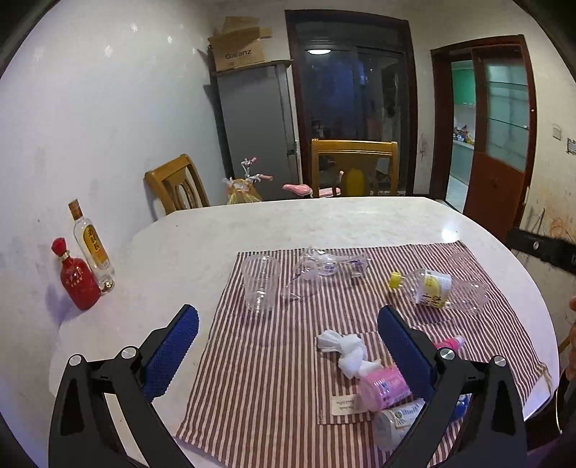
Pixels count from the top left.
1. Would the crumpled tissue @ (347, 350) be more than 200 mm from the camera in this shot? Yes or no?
Yes.
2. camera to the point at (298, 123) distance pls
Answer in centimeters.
About 229.2 cm.
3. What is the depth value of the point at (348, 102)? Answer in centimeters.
About 227.3 cm.
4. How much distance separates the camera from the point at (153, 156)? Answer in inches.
About 34.9 in.
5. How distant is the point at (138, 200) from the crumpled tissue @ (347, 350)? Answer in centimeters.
About 96.5 cm.
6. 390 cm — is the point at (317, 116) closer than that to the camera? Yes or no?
Yes.
